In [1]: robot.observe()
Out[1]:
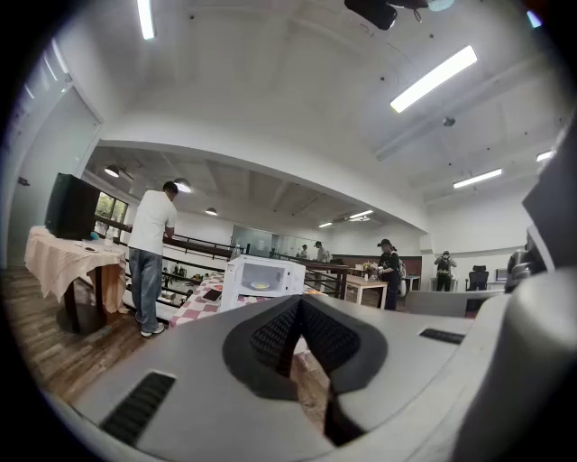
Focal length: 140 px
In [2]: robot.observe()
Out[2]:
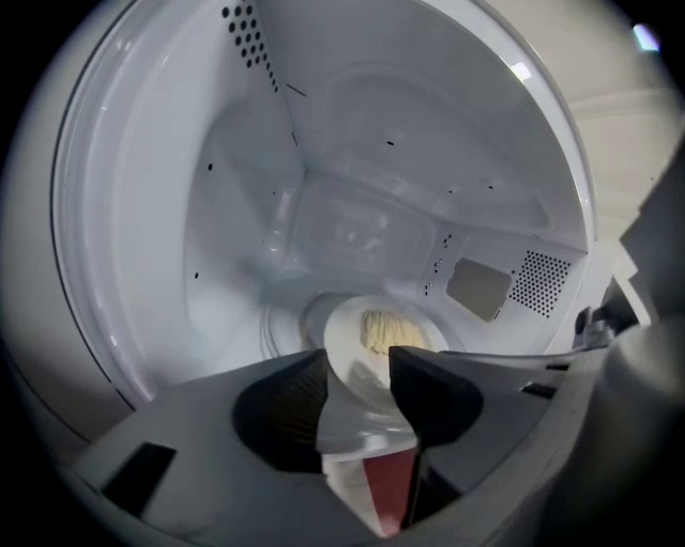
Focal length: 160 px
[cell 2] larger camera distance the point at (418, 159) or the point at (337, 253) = point at (337, 253)
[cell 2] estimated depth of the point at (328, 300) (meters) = 0.21
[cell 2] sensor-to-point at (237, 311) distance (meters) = 0.12
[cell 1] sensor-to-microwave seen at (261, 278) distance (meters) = 1.02
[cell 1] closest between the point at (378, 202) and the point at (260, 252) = point at (378, 202)
